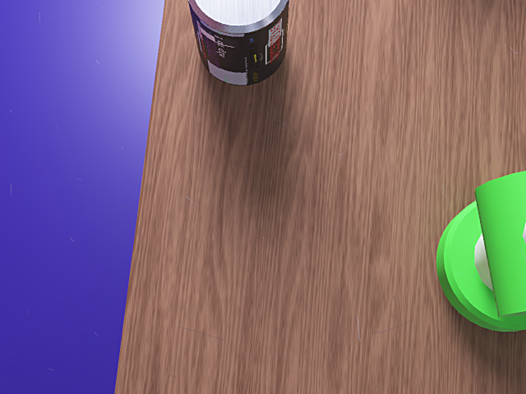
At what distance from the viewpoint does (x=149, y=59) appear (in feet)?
4.39

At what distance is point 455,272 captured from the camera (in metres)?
0.59

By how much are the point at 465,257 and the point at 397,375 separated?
10.5cm

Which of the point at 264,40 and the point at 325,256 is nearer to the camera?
the point at 264,40

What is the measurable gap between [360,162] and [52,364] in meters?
0.77

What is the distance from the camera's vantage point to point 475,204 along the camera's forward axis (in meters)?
0.60

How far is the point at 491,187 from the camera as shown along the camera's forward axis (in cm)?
51.3

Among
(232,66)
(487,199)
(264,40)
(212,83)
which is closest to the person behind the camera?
(487,199)

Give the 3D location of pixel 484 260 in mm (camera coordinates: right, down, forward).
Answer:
(158, 45, 564)

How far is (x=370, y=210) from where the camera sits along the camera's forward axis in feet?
2.08

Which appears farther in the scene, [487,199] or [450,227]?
[450,227]

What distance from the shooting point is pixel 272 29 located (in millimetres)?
569

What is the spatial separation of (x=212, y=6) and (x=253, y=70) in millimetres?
82

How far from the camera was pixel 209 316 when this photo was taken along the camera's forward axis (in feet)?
2.02

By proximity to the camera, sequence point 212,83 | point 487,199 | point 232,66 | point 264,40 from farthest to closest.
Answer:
point 212,83
point 232,66
point 264,40
point 487,199

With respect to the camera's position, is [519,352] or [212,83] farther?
[212,83]

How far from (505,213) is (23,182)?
957mm

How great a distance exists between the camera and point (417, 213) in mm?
634

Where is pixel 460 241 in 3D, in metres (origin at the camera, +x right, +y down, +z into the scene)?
(0.148, 0.034, 0.593)

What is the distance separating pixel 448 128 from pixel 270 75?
152 mm

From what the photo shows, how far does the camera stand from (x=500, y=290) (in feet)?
1.67

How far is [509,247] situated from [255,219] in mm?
210

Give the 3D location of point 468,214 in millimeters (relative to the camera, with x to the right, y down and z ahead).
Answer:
(155, 13, 598)
